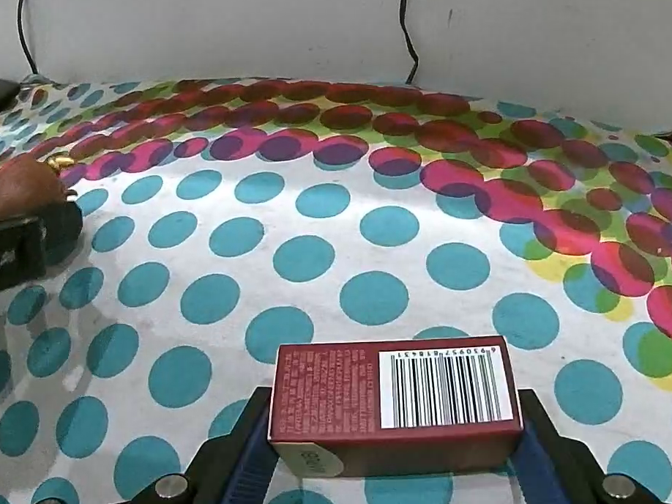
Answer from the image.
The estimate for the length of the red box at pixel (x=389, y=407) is 0.061 m.
